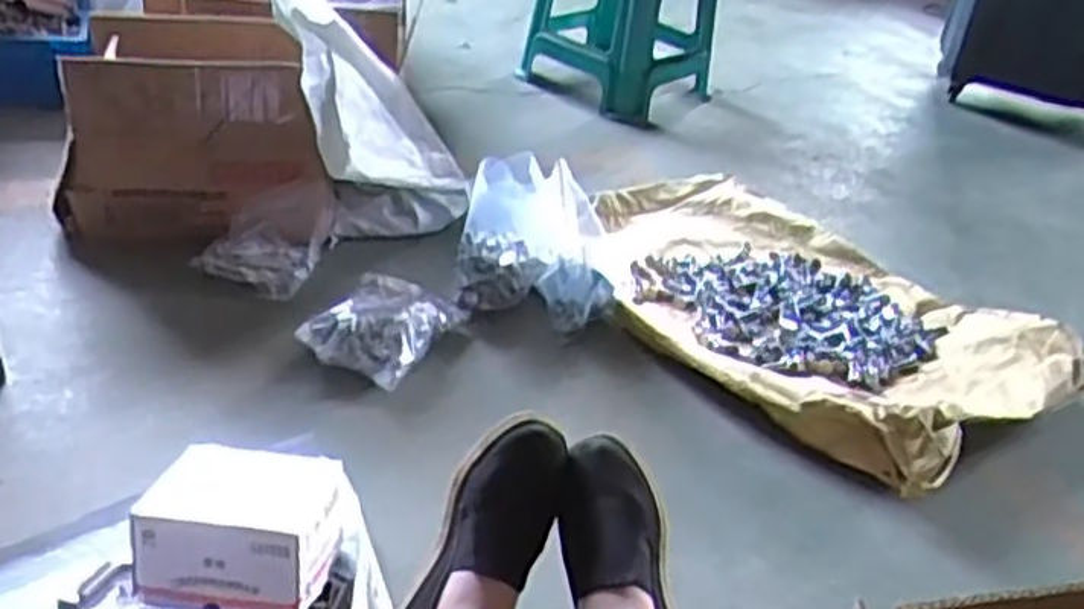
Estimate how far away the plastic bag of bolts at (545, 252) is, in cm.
132.9
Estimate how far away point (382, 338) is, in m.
1.20
